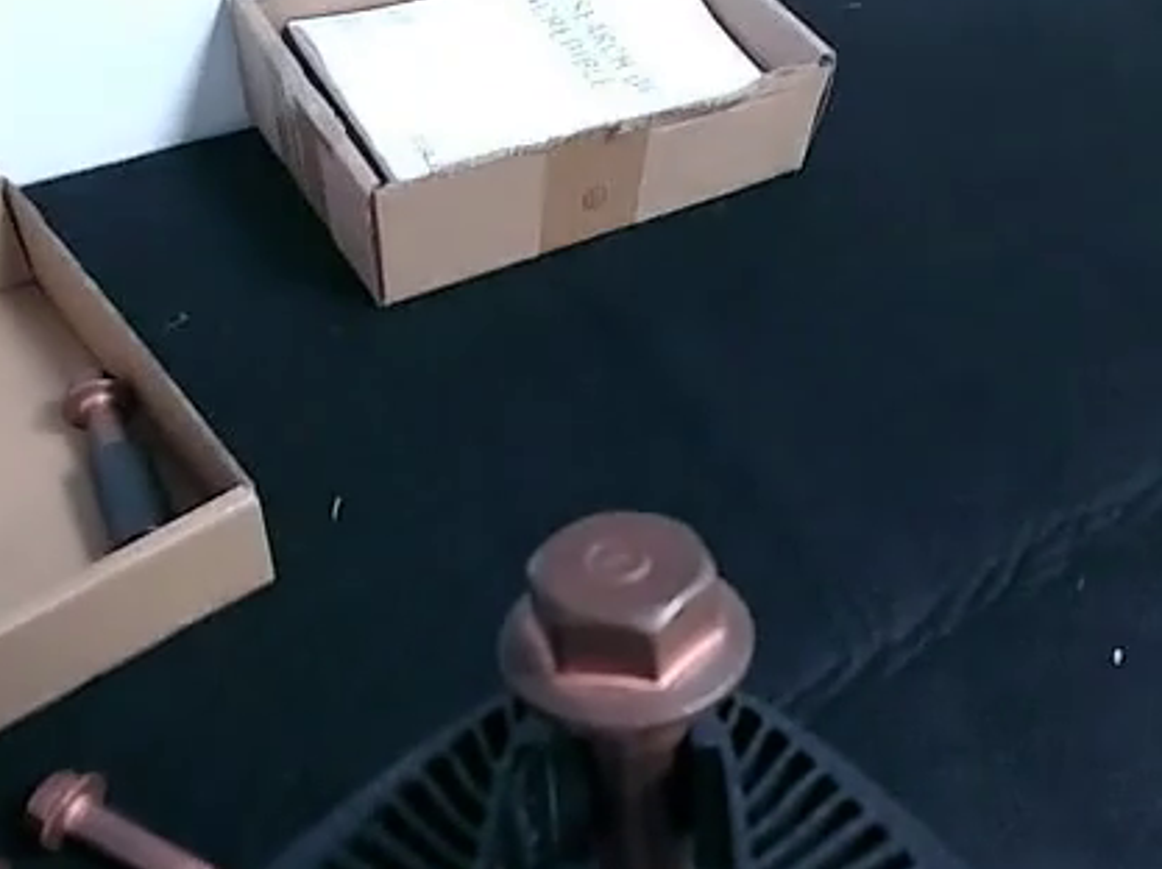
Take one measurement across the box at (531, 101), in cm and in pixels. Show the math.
Physical span ≈ 20.2 cm
Endpoints: (280, 154), (823, 41)
Apparent span = sqrt((823 - 280)^2 + (154 - 41)^2) = 555 px
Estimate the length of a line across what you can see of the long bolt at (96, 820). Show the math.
Physical span ≈ 4.7 cm
Endpoints: (31, 795), (212, 866)
Apparent span = sqrt((212 - 31)^2 + (866 - 795)^2) = 194 px
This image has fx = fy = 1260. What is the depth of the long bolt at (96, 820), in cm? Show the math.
Distance = focal length * physical span / apparent span = 1260 * 4.7 / 194 = 30.5 cm
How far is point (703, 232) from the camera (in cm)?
47.7
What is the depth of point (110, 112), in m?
0.44
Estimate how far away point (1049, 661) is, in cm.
39.0
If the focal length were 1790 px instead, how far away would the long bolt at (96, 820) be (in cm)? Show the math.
Distance = focal length * physical span / apparent span = 1790 * 4.7 / 194 = 43.4 cm
